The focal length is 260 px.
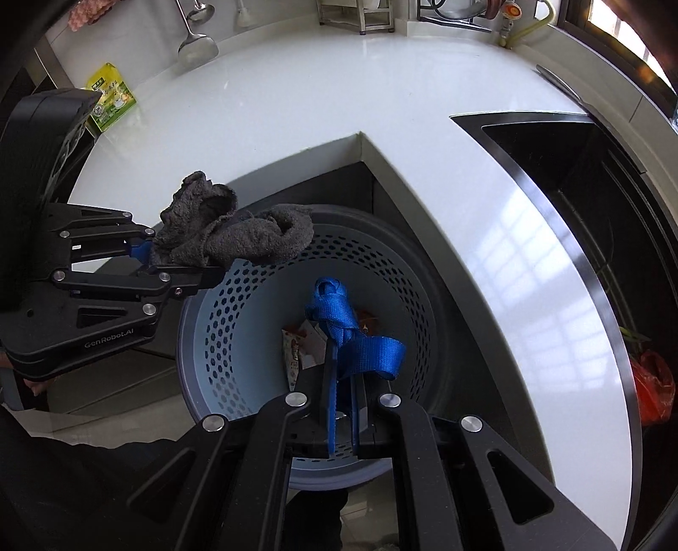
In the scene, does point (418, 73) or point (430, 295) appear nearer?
point (430, 295)

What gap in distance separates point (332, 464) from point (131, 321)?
196 mm

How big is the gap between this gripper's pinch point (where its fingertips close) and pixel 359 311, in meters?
0.319

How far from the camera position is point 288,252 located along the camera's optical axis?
0.529ft

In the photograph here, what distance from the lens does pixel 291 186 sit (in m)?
0.228

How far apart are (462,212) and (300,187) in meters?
0.163

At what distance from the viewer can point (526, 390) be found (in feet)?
0.377

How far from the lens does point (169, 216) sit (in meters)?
0.122

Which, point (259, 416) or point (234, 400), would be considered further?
point (234, 400)

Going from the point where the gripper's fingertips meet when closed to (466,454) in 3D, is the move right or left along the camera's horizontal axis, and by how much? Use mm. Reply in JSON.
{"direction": "right", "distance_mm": 34}

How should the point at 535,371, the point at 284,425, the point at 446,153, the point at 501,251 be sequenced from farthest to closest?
the point at 446,153 → the point at 501,251 → the point at 535,371 → the point at 284,425

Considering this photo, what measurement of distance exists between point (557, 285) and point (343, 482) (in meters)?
0.216

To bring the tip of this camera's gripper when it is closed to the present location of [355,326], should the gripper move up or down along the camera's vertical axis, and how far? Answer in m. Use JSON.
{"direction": "up", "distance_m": 0.020}

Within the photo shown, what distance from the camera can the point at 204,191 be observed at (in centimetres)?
12.9

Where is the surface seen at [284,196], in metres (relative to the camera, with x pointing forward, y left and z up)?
(0.251, 0.057, 0.095)

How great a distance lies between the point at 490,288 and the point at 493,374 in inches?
2.42

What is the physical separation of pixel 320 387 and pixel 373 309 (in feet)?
1.057

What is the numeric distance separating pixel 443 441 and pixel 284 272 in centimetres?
30.1

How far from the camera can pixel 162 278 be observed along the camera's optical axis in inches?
4.51

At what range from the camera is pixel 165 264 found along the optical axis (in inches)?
4.91

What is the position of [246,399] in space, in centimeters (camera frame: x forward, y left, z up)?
(28.5, 11.5, -13.5)

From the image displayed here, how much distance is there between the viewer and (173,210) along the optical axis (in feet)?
0.400

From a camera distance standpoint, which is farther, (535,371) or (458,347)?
(458,347)

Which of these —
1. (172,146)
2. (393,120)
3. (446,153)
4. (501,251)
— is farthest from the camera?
(172,146)

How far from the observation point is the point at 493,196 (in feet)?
0.531

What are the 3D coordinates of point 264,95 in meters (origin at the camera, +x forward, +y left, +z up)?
(0.247, 0.094, 0.240)

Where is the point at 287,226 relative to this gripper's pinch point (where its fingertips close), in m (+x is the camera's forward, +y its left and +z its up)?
(0.032, 0.035, 0.076)
